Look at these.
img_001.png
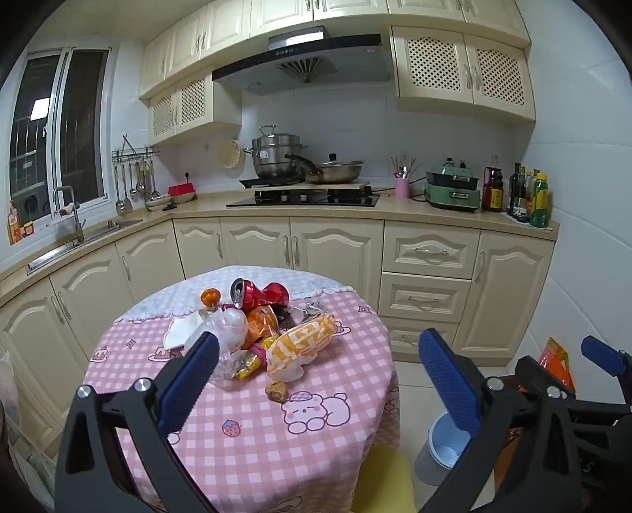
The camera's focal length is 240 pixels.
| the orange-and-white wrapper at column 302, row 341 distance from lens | 309 millimetres |
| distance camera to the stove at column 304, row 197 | 1097 millimetres |
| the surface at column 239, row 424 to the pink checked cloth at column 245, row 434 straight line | 18 millimetres |
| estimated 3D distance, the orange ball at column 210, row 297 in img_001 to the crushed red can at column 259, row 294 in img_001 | 135 millimetres |
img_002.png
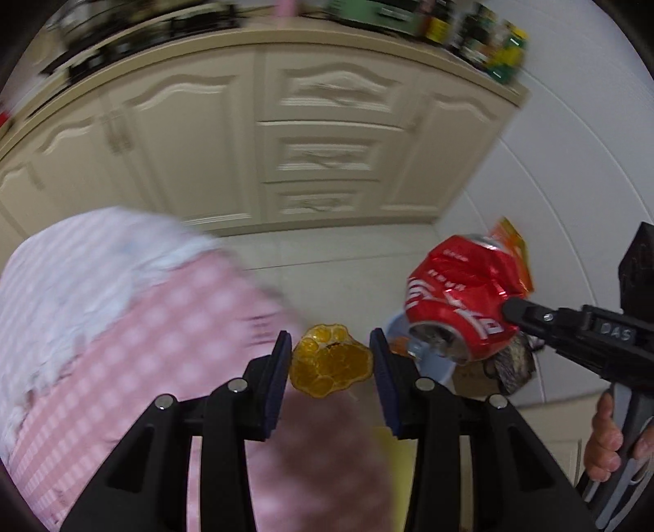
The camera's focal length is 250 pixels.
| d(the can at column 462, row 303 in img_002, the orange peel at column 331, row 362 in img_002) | 93 millimetres |
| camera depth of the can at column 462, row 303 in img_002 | 145 millimetres |
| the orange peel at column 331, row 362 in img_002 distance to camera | 111 millimetres |
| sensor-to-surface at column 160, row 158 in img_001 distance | 1607 millimetres |
